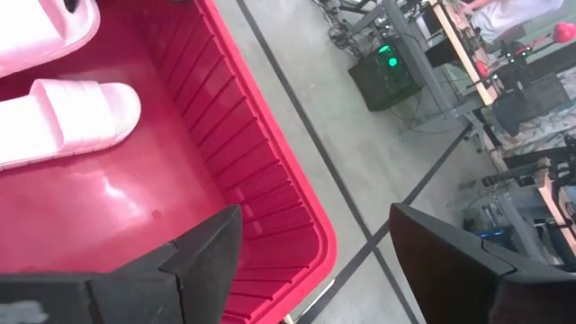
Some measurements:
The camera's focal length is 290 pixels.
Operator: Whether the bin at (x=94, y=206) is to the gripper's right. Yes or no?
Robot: No
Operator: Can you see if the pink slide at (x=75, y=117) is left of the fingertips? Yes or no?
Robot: Yes
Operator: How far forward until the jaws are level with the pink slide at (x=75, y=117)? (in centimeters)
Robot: About 28.9 cm.
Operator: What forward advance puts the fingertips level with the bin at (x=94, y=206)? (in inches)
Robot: It's 10.8 in.
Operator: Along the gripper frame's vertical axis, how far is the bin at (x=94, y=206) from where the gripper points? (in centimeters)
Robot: Go 14.9 cm down.
